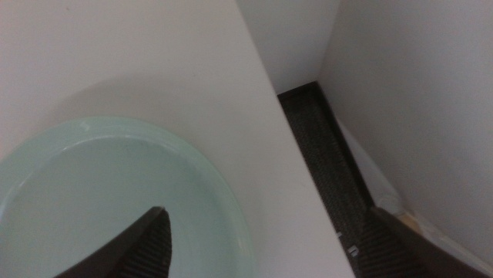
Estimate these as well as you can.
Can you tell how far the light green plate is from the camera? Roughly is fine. 234 millimeters
